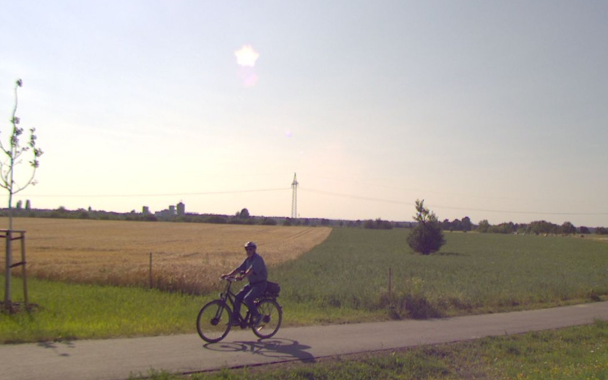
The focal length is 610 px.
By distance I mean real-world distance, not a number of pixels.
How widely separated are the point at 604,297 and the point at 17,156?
73.5 feet

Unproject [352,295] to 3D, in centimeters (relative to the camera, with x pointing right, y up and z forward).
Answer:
(144, -296, 1764)

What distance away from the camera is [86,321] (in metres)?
12.3

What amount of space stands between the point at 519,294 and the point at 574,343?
9825mm

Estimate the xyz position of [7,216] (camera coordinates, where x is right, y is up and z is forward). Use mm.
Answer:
(-6558, -591, 14318)

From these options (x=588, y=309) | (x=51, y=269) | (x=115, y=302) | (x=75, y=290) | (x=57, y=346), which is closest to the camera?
(x=57, y=346)

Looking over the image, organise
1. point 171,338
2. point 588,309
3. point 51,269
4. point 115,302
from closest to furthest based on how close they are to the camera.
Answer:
point 171,338 < point 115,302 < point 588,309 < point 51,269

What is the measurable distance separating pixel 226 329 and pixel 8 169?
719cm

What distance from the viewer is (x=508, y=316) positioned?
55.7 ft

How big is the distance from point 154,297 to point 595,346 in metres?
11.9

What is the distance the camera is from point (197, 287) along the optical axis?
1939 cm

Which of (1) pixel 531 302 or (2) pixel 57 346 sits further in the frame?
(1) pixel 531 302

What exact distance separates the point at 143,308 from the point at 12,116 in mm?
5278

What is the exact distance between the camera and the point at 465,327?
13.9 meters

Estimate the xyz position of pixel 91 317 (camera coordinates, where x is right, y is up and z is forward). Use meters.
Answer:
(-4.54, -2.66, 13.49)

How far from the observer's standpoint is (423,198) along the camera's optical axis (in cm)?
7524

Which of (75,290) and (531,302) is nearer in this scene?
(75,290)

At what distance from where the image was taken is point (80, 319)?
498 inches

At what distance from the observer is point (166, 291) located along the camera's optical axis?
18730mm

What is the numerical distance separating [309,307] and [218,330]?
4.73 meters

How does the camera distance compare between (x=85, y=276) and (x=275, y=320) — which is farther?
(x=85, y=276)

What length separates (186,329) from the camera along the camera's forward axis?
1198 cm

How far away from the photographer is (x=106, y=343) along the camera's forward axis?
33.1ft
